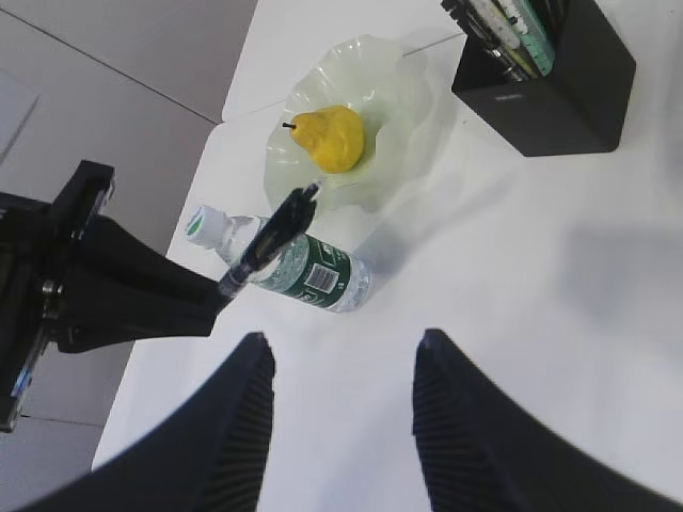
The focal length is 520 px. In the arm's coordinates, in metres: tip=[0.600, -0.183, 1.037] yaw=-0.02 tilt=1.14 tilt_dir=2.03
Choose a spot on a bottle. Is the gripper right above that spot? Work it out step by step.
Bottle: at (314, 272)
Going straight down, the gripper lands at: (668, 446)
Error right in the image ~ -0.220 m
Error up in the image ~ 0.160 m
Image right, in the arm's axes = (cos(yaw), sin(yaw)) = (cos(-0.02), sin(-0.02)) = (1.000, -0.020)
Image up, in the arm's axes = (-sin(yaw), cos(yaw)) = (0.020, 1.000)
Move = error right * image right + error up * image up = -0.220 * (1.000, -0.020) + 0.160 * (0.020, 1.000) = (-0.217, 0.164) m
Goal = tip + move = (0.600, -0.183) + (-0.217, 0.164) = (0.383, -0.019) m
Length of the move = sqrt((-0.217)**2 + 0.164**2) = 0.272 m
Lined up (within 0.02 m)? 0.272 >= 0.02, so no
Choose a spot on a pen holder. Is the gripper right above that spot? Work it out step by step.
Pen holder: at (570, 111)
Going straight down, the gripper lands at: (668, 446)
Error right in the image ~ 0.015 m (as if seen from straight overhead; perspective puts the point's pixel left of the landing spot)
Error up in the image ~ 0.194 m
Image right, in the arm's axes = (cos(yaw), sin(yaw)) = (cos(-0.02), sin(-0.02)) = (1.000, -0.020)
Image up, in the arm's axes = (-sin(yaw), cos(yaw)) = (0.020, 1.000)
Move = error right * image right + error up * image up = 0.015 * (1.000, -0.020) + 0.194 * (0.020, 1.000) = (0.019, 0.194) m
Goal = tip + move = (0.600, -0.183) + (0.019, 0.194) = (0.619, 0.011) m
Length of the move = sqrt(0.019**2 + 0.194**2) = 0.195 m
Lined up (within 0.02 m)? 0.195 >= 0.02, so no
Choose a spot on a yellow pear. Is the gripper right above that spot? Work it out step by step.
Yellow pear: at (331, 132)
Going straight down, the gripper lands at: (668, 446)
Error right in the image ~ -0.217 m
Error up in the image ~ 0.327 m
Image right, in the arm's axes = (cos(yaw), sin(yaw)) = (cos(-0.02), sin(-0.02)) = (1.000, -0.020)
Image up, in the arm's axes = (-sin(yaw), cos(yaw)) = (0.020, 1.000)
Move = error right * image right + error up * image up = -0.217 * (1.000, -0.020) + 0.327 * (0.020, 1.000) = (-0.210, 0.331) m
Goal = tip + move = (0.600, -0.183) + (-0.210, 0.331) = (0.390, 0.148) m
Length of the move = sqrt((-0.210)**2 + 0.331**2) = 0.392 m
Lined up (within 0.02 m)? 0.392 >= 0.02, so no
